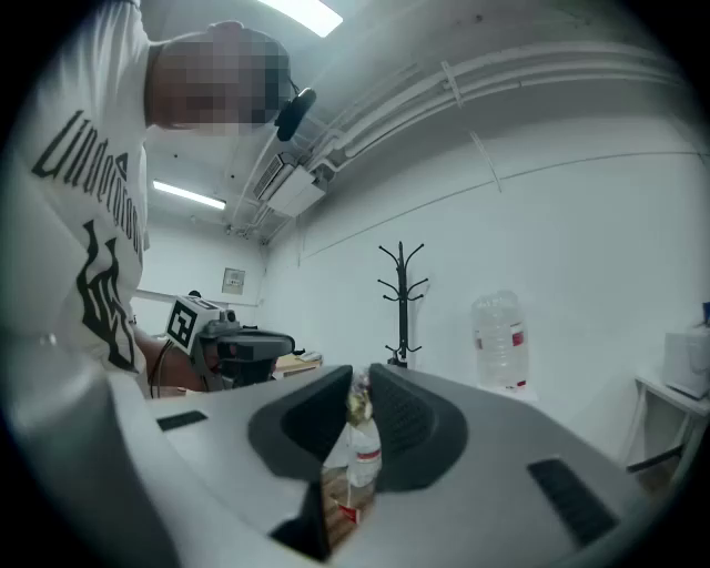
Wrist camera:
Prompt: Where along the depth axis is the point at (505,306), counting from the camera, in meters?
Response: 0.626 m

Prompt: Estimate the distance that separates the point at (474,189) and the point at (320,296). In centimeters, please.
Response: 195.8 cm

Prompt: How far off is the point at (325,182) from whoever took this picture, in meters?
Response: 2.153 m

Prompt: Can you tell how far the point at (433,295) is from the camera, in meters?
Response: 1.159 m

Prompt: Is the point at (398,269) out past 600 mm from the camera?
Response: yes

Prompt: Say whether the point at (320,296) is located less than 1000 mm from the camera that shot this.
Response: no

